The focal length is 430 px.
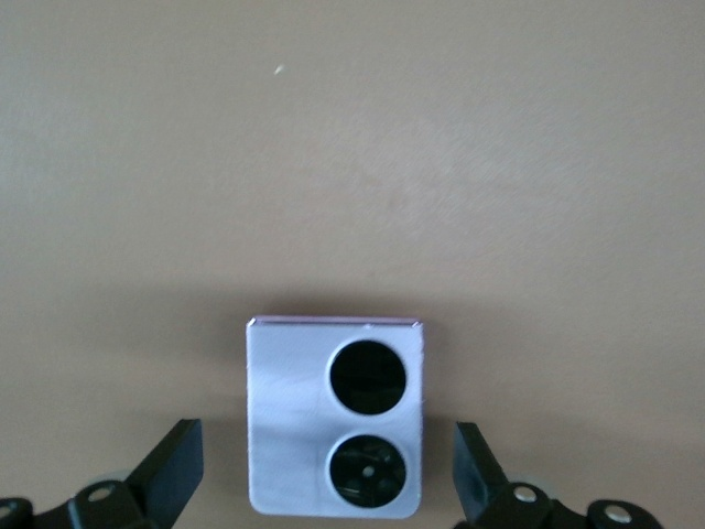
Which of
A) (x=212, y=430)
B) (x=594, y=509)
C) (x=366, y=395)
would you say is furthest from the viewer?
(x=212, y=430)

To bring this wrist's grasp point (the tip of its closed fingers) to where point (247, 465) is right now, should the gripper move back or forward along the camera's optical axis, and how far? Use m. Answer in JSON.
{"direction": "forward", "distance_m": 0.032}

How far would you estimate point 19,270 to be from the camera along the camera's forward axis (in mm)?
195

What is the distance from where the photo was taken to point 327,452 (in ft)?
0.580

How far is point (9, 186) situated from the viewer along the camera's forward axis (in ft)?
0.634

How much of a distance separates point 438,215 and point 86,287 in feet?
0.533

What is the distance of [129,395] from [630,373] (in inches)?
8.82

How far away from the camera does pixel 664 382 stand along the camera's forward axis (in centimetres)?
18.2

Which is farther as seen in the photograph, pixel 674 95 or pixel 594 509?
pixel 674 95

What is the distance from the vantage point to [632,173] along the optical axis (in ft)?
0.589

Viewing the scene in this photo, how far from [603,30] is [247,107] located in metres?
0.154

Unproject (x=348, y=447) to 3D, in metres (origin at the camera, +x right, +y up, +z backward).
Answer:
(-0.003, -0.074, -0.176)

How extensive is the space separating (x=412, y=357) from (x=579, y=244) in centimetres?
8.7

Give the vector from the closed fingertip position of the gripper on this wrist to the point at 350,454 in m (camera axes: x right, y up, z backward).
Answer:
(0.008, -0.014, -0.011)

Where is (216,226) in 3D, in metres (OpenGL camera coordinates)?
(-0.062, 0.019, -0.190)

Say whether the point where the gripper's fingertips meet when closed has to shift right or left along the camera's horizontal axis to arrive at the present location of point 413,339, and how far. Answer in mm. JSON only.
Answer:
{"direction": "right", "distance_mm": 34}

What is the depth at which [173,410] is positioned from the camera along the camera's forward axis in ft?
0.641

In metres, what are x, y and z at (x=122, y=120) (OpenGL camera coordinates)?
(-0.104, 0.066, -0.189)

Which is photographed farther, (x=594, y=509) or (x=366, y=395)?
(x=366, y=395)

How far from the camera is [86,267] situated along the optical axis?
0.193 meters

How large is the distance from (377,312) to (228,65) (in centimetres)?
12.6

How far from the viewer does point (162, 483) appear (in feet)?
0.392

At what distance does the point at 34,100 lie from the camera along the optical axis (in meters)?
0.191

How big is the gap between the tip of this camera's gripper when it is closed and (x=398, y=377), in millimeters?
34

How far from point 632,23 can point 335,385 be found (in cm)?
19.4

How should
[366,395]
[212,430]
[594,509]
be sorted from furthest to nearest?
[212,430] → [366,395] → [594,509]

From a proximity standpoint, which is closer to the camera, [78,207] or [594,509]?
[594,509]
